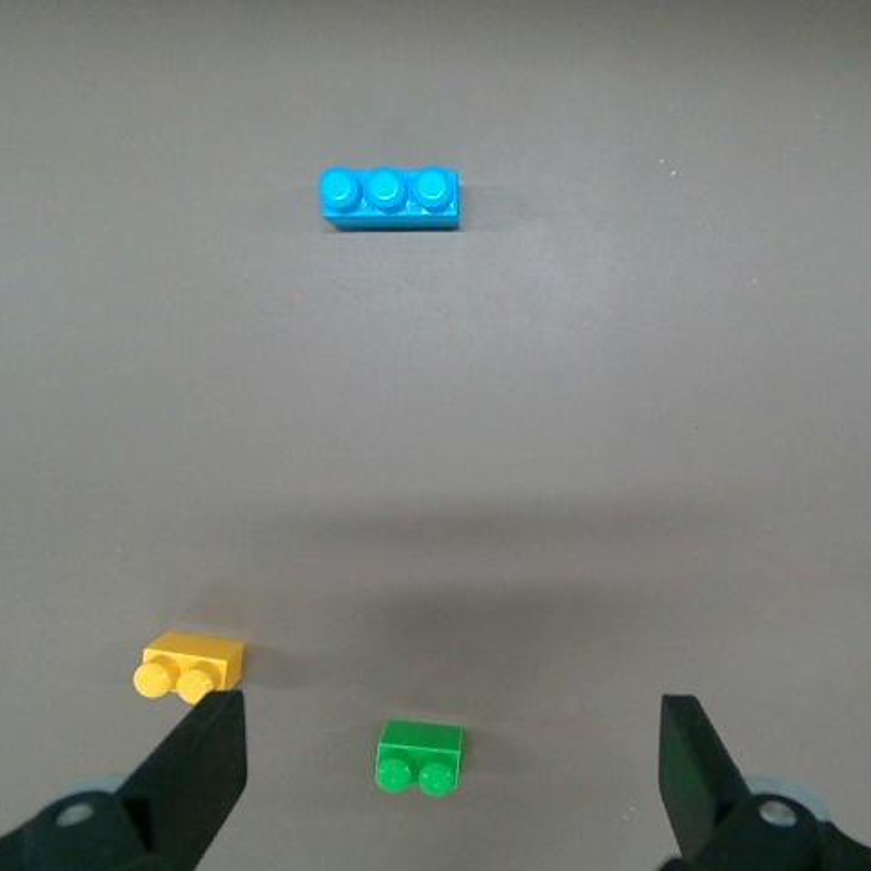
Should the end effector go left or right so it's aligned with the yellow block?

left

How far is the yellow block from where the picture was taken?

20.5 inches

